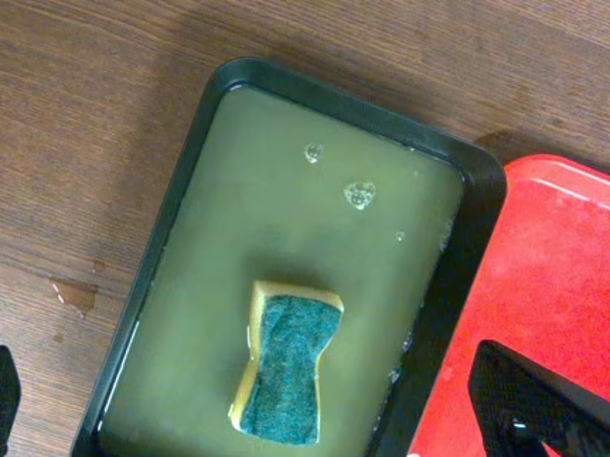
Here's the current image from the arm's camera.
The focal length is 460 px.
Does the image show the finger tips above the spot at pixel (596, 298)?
No.
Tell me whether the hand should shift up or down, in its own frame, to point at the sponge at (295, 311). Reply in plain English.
In the gripper frame, the vertical direction toward the sponge at (295, 311) is down.
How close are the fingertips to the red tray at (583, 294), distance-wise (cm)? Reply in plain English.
The gap from the gripper tips to the red tray at (583, 294) is around 32.5 centimeters.
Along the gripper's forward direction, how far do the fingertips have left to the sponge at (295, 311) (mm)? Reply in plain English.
Depth-wise, along the approach, the sponge at (295, 311) lies in front of the fingers by 150 millimeters.
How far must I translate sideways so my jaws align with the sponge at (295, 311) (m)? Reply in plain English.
The side offset from the fingertips to the sponge at (295, 311) works out to 0.029 meters right.
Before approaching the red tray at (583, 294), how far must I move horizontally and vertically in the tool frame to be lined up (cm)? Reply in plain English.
The in-plane displacement from the gripper axis to the red tray at (583, 294) amounts to 23.5 centimeters right and 12.3 centimeters down.
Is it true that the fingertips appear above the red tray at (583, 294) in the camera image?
No.
